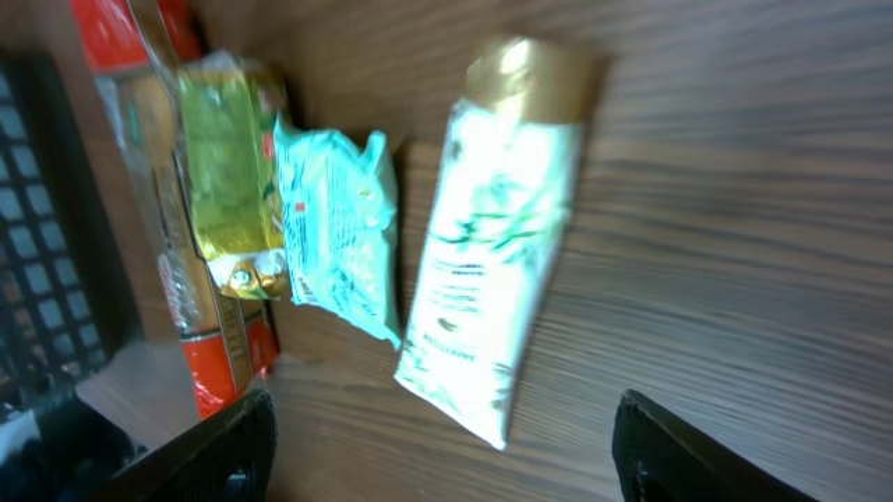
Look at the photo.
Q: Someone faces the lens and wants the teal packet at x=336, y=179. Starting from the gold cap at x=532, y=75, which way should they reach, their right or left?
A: right
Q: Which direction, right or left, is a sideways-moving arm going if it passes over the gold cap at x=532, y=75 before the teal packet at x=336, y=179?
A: left
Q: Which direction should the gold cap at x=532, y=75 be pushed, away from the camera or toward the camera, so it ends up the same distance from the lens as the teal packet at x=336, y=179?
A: away from the camera
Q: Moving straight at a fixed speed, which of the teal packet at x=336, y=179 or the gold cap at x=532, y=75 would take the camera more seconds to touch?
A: the teal packet
